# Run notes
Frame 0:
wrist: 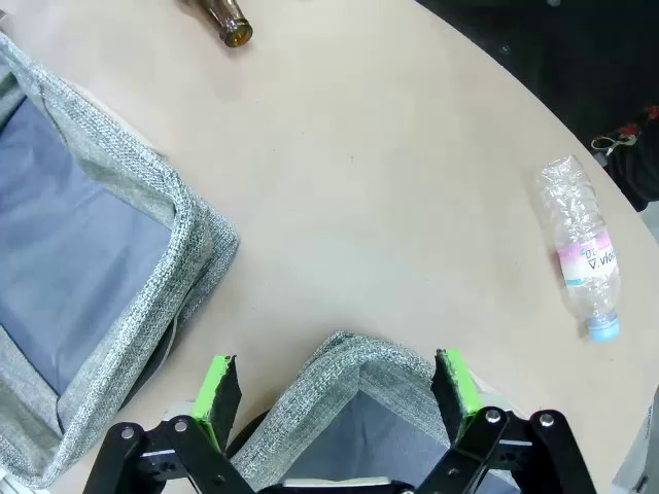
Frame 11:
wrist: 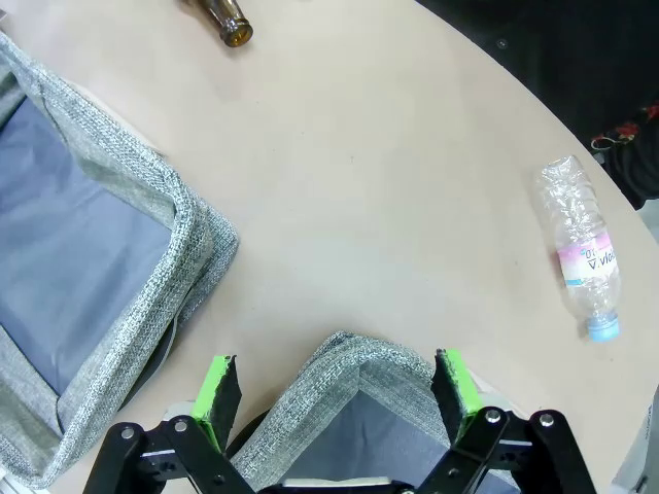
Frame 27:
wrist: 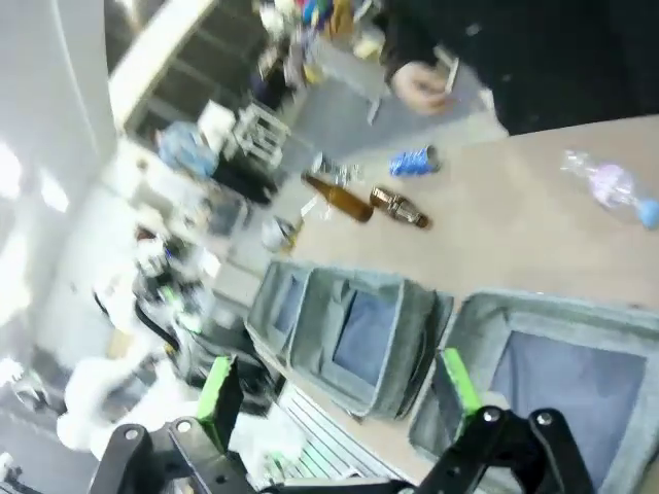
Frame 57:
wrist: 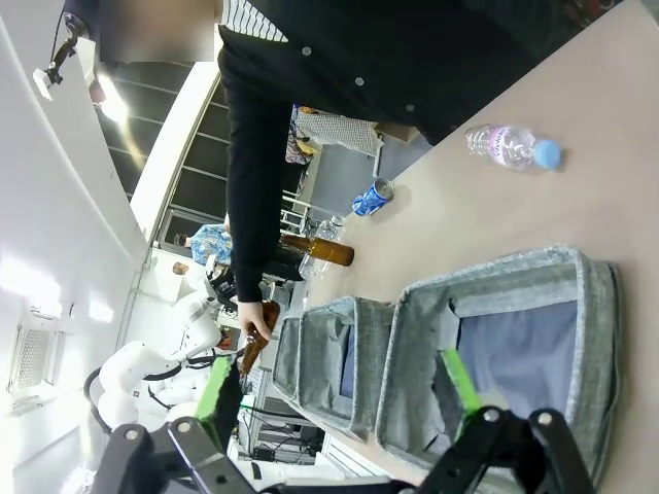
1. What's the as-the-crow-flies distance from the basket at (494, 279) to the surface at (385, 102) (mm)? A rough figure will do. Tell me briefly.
Estimated: 406 millimetres.
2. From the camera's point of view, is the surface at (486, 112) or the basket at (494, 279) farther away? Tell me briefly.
The more distant is the surface at (486, 112).
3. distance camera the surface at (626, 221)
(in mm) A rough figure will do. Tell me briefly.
Close to 273 millimetres.
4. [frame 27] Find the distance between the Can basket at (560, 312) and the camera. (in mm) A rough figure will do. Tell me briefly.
371 millimetres, roughly.
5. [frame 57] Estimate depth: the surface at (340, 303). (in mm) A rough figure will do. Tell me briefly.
Maybe 640 millimetres.
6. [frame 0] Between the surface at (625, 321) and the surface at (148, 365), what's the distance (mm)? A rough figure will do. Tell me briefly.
About 460 millimetres, straight-line.
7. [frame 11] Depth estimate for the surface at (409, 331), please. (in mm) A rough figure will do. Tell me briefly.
About 277 millimetres.
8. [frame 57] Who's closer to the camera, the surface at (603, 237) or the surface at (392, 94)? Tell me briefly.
The surface at (603, 237) sits closer.
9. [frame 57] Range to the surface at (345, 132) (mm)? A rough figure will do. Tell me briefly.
It's 2739 millimetres away.
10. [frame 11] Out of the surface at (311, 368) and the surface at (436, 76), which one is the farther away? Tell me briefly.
The surface at (436, 76), I'd say.
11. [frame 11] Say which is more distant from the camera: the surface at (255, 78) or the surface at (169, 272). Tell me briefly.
The surface at (255, 78), by depth.
